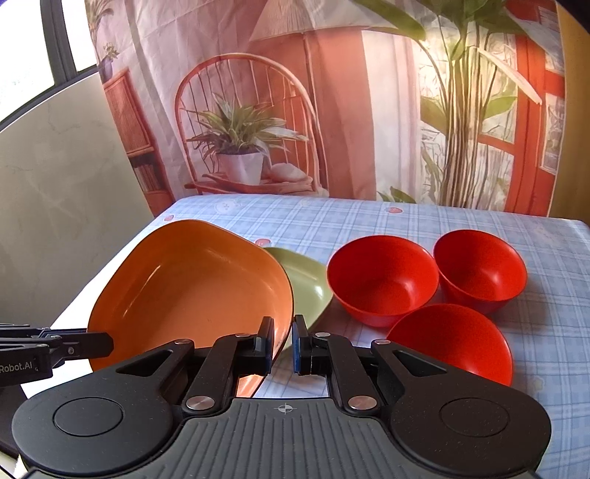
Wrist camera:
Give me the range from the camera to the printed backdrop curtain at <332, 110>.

50.3cm

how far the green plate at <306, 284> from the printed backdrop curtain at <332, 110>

37.8cm

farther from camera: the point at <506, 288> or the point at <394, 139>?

The point at <394, 139>

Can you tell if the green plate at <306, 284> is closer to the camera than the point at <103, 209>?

Yes

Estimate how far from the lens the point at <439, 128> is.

42.3cm

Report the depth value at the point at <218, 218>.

54.5cm

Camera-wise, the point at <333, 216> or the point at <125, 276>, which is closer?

The point at <125, 276>

